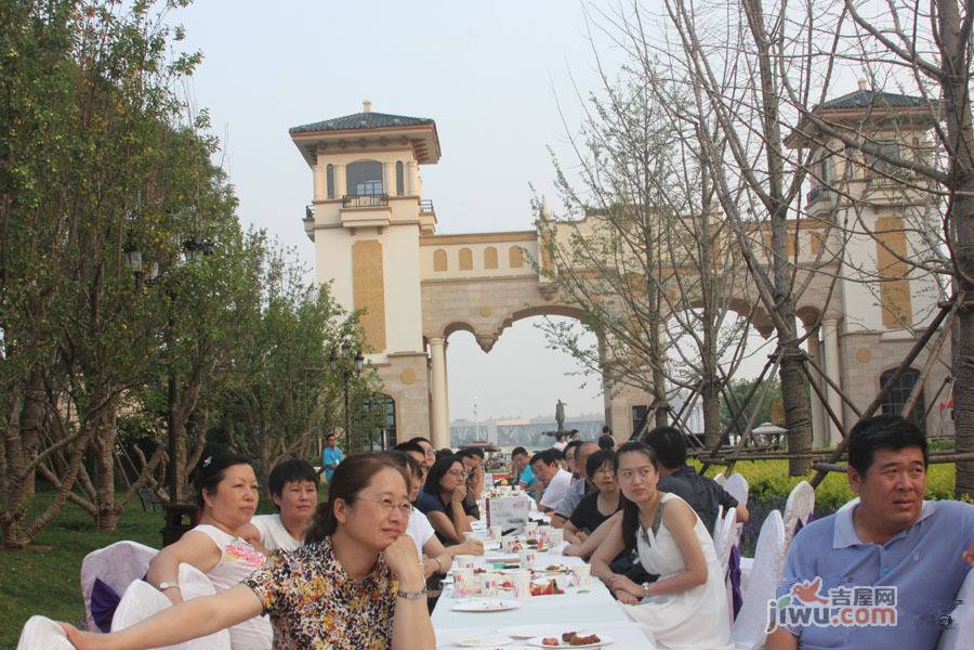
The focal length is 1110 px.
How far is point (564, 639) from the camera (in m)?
3.851
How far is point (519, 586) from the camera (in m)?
5.094
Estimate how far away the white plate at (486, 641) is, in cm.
395.5
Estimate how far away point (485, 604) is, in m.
4.801
